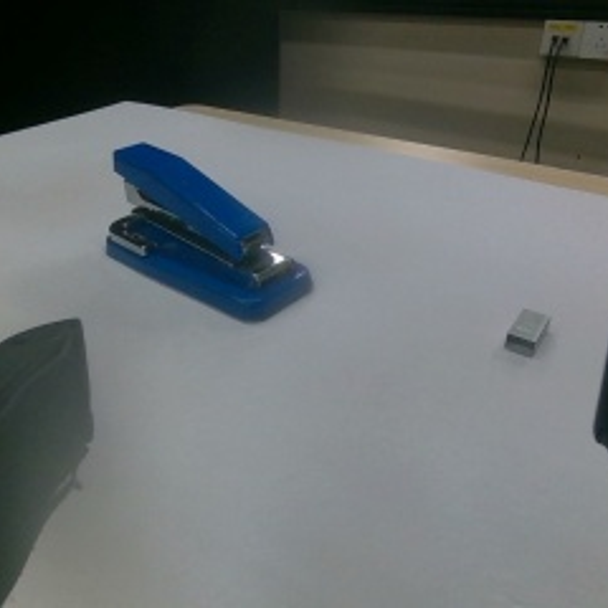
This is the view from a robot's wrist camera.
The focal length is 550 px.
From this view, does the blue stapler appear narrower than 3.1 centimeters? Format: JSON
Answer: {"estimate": false}
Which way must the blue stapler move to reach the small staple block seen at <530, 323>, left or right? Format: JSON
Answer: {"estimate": "right"}
